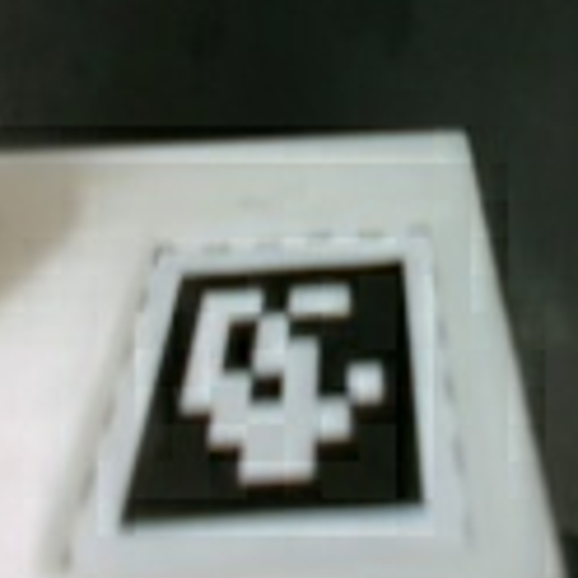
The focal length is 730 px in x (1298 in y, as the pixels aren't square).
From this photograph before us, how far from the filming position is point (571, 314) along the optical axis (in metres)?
0.143

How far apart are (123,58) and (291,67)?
30mm

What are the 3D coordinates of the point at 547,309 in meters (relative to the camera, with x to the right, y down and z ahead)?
(0.051, 0.003, 0.143)

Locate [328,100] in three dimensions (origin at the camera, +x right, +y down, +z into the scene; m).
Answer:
(0.007, -0.020, 0.135)

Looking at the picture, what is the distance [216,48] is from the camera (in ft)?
0.441

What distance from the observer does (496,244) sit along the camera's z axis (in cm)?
14.0

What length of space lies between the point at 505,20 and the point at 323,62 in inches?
1.32

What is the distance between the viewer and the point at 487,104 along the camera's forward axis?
13.3cm

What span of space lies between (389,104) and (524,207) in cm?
2.9

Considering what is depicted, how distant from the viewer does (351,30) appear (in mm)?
132

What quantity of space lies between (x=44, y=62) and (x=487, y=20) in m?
0.080

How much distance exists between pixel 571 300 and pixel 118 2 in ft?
0.301

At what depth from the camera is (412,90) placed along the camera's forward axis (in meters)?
0.134

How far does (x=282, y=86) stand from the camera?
0.444ft

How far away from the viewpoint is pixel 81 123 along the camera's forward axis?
0.140 meters

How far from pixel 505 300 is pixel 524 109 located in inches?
0.89

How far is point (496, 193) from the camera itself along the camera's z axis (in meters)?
0.138

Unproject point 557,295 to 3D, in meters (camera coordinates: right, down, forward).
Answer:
(0.053, 0.001, 0.142)
